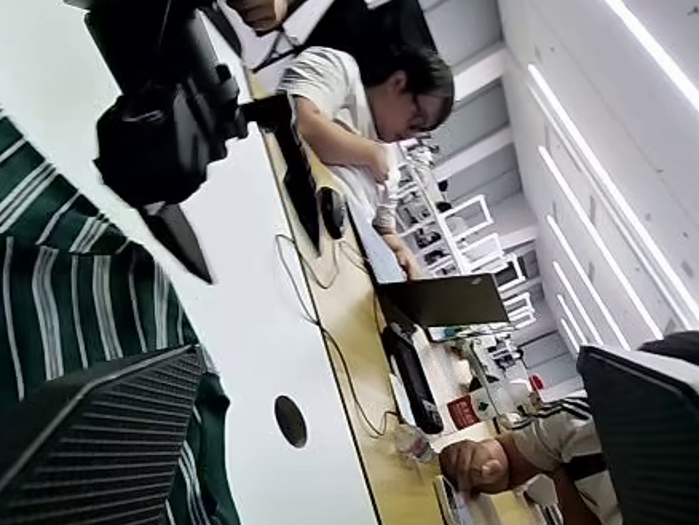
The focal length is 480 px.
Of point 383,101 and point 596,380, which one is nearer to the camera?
point 596,380

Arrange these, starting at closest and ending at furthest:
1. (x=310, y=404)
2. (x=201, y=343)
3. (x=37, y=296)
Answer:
(x=37, y=296)
(x=201, y=343)
(x=310, y=404)

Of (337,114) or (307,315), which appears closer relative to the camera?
(307,315)

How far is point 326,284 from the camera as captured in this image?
691mm

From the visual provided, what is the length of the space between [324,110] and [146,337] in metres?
0.943

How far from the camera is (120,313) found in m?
0.301

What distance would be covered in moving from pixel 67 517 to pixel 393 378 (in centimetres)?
72.5

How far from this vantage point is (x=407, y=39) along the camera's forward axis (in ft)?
4.339

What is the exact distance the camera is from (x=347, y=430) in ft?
1.652

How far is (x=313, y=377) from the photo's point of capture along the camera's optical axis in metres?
0.498

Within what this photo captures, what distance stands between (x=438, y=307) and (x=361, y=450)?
1.890ft

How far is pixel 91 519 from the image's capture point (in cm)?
6.7

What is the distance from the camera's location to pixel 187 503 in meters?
0.257

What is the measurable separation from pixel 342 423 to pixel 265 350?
0.129 metres

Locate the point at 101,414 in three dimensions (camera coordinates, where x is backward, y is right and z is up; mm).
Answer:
(-70, -35, -22)

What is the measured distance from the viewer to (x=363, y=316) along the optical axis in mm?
784

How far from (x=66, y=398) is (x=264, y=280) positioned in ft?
1.469

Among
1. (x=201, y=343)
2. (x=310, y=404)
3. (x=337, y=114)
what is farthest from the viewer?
(x=337, y=114)

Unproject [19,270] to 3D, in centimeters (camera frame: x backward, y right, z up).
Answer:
(-25.9, -16.2, -0.5)

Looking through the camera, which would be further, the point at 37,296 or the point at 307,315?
the point at 307,315

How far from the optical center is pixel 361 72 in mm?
1342

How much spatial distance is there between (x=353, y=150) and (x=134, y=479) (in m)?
1.175

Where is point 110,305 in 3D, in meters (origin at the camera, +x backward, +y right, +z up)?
(-0.299, -0.139, -0.027)
